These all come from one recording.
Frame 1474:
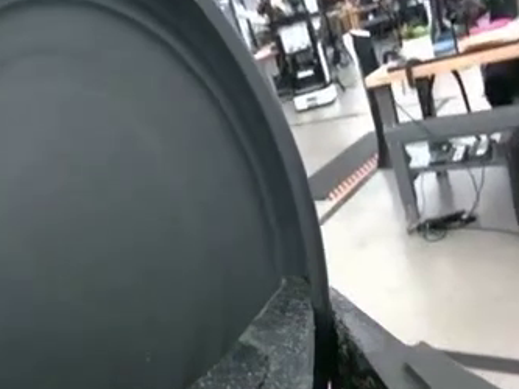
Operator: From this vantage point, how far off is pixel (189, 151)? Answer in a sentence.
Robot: The camera is 14 cm from pixel (189, 151).
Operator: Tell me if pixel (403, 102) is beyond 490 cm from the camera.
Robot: No.
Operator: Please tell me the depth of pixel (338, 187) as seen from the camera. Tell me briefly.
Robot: 358 cm from the camera.
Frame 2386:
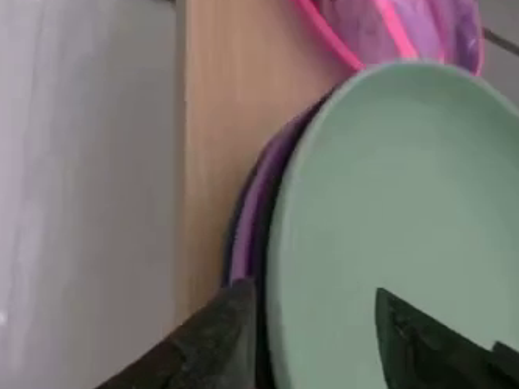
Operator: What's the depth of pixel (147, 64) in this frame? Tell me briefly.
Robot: Roughly 37 cm from the viewpoint.
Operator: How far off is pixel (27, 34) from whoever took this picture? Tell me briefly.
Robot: Depth: 32 cm.
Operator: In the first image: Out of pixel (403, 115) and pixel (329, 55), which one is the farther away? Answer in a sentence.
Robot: I think pixel (329, 55).
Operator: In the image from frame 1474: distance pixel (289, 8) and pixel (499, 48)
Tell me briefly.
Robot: Around 310 cm.
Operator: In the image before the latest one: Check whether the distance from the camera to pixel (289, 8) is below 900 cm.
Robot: Yes.
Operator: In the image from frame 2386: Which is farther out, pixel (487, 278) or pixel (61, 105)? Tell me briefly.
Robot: Pixel (61, 105).
